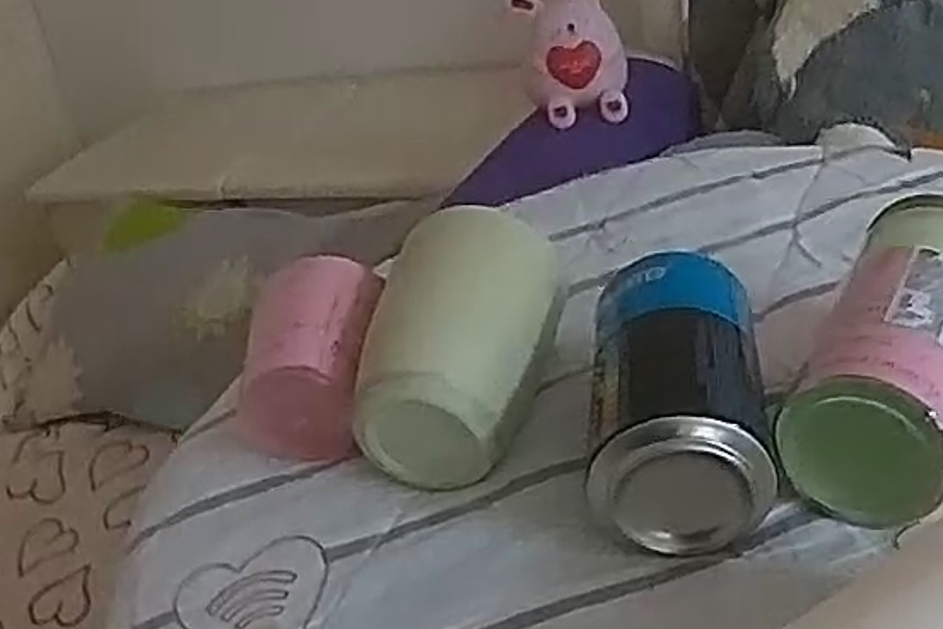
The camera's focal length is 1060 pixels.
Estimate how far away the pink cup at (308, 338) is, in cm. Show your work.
Physical size: about 9.2 cm
Endpoints: (289, 458), (322, 256)
Size in the image = sqrt((322 - 289)^2 + (458 - 256)^2) = 205 px
Depth = focal length * physical size / size in the image = 1060 * 9.2 / 205 = 47.6 cm
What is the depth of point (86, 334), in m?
1.345
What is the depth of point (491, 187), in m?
1.013
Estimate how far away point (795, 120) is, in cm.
107.6
